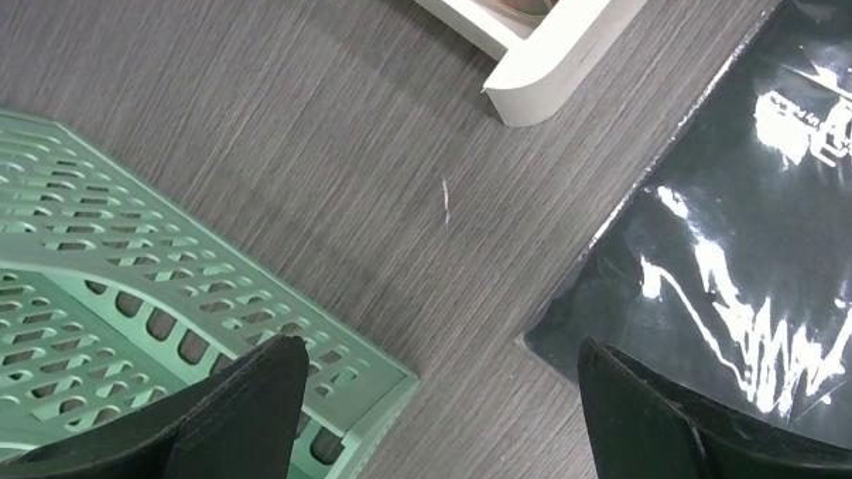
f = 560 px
How far are the gripper fingertips from the green file rack at (113, 308)? Tell me briefly. Answer: 0.253 m.
Please say if the black notebook at (763, 266) is on the left or right of the tool. Tell me briefly. Answer: For the black notebook at (763, 266), it's right.
Estimate depth: the black notebook at (763, 266). Tell me briefly. Answer: About 0.248 m.
